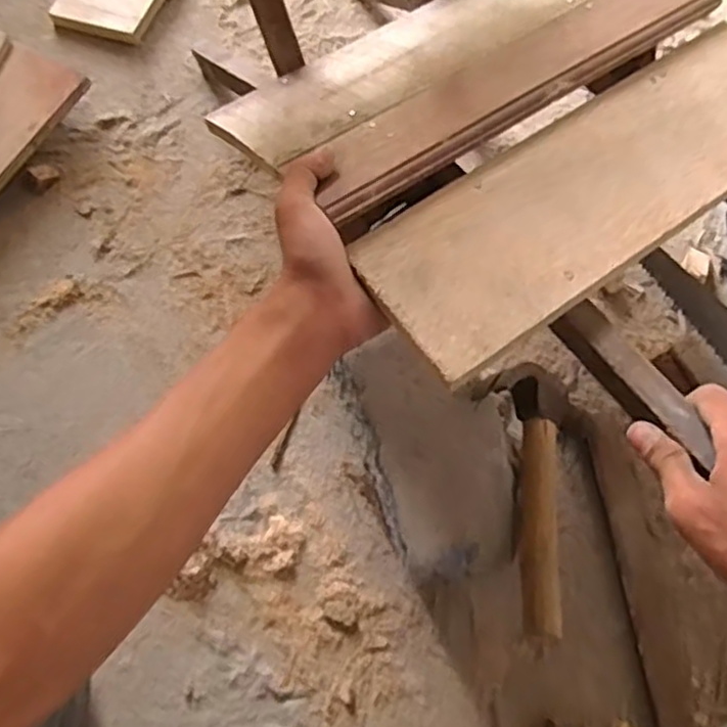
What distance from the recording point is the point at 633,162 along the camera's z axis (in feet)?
1.533

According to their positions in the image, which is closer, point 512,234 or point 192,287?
point 512,234

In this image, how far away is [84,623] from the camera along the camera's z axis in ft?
1.157

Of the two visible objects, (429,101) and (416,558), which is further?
(416,558)

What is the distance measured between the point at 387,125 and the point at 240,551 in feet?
1.225

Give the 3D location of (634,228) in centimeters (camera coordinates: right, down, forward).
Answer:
(17.2, -8.7, 44.8)

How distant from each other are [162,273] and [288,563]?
0.995ft

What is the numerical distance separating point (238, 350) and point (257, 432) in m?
0.046

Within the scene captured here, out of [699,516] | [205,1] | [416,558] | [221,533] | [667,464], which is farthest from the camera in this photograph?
[205,1]

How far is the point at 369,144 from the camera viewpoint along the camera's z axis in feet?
1.580

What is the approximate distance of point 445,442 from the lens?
1.961 ft

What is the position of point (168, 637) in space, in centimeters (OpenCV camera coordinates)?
(-15.6, 21.5, 62.2)

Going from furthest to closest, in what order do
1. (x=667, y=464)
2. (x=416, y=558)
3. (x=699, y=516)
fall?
1. (x=416, y=558)
2. (x=667, y=464)
3. (x=699, y=516)

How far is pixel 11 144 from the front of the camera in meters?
0.729

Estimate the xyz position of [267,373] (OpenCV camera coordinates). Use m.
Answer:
(-0.053, 0.003, 0.410)

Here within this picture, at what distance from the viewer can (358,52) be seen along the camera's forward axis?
1.956 ft

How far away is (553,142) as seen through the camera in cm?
47.7

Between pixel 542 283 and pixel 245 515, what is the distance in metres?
0.349

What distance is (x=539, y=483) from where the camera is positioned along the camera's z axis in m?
0.582

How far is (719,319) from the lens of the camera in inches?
24.63

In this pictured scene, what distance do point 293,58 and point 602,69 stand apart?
27.4 cm

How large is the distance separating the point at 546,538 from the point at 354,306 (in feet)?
0.804

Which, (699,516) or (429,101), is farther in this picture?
(429,101)
